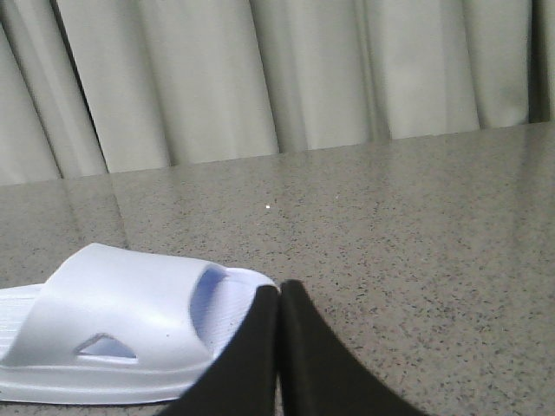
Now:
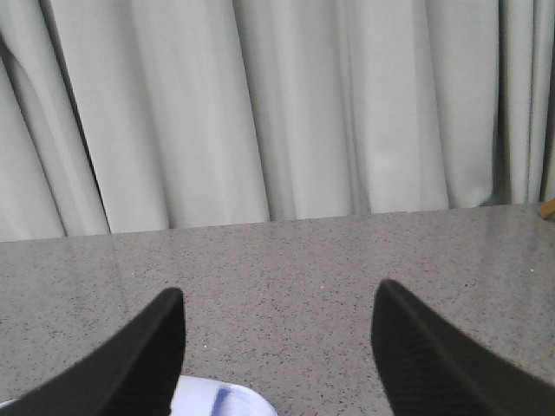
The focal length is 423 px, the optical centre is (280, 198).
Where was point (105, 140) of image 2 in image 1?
[97, 66]
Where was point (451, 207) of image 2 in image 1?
[482, 127]
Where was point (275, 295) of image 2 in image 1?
[283, 207]
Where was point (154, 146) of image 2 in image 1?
[151, 74]
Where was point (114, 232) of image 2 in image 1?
[112, 172]
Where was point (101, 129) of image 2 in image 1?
[91, 53]
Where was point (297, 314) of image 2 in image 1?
[308, 220]
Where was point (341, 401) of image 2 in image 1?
[360, 288]
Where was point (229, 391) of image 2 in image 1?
[224, 275]
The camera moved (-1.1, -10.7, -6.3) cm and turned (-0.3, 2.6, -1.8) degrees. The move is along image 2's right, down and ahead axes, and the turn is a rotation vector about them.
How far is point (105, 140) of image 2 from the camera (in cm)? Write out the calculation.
In image 1: (97, 66)
Lens distortion: small
Without the rotation = (97, 66) rotated by (0.3, -2.6, 1.8) degrees = (78, 55)
Parallax in y = 55 - 140 = -85 px
Pixels from centre = 55 - 198 = -143 px
Depth = (focal length * move down - pixels from centre * move ahead) / parallax = (423 * (-10.7) - (-143) * (-6.3)) / (-85) = (-4526.1 - 900.9) / (-85) = -5427 / (-85) = 63.8 cm
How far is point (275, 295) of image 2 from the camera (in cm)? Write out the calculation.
In image 1: (283, 207)
Lens distortion: small
Without the rotation = (283, 207) rotated by (0.3, -2.6, 1.8) degrees = (264, 205)
Parallax in y = 205 - 295 = -90 px
Pixels from centre = 205 - 198 = 7 px
Depth = (focal length * move down - pixels from centre * move ahead) / parallax = (423 * (-10.7) - 7 * (-6.3)) / (-90) = (-4526.1 - (-44.1)) / (-90) = -4482 / (-90) = 49.8 cm
